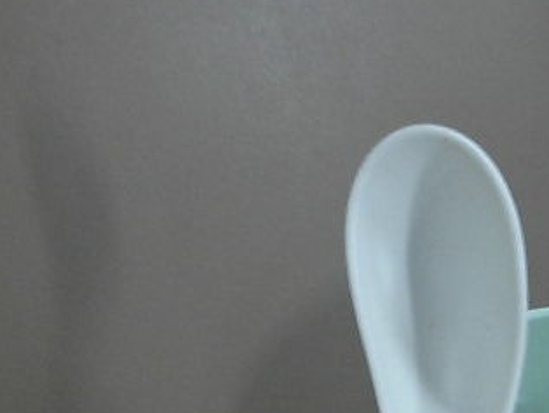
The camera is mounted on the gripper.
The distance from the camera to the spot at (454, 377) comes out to 15.6 centimeters.
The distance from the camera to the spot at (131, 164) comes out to 28.4 centimeters.
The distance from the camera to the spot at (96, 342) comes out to 26.3 centimeters.
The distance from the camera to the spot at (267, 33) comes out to 31.2 centimeters.
